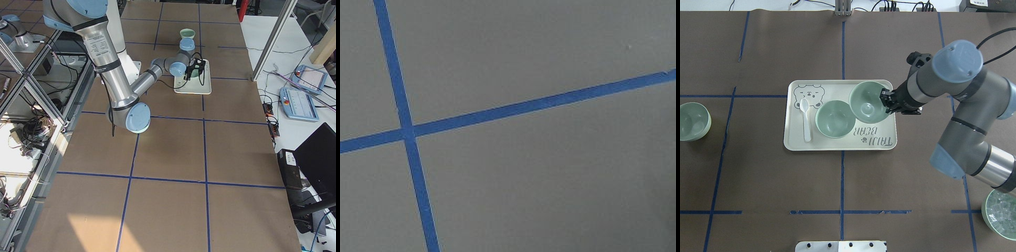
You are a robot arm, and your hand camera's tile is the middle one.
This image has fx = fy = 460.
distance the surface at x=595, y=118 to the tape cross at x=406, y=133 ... 16.6cm
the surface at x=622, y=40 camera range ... 42.0cm
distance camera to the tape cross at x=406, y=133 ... 39.6cm
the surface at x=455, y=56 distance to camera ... 40.4cm
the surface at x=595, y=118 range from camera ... 41.4cm
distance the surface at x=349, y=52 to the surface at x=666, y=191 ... 30.3cm
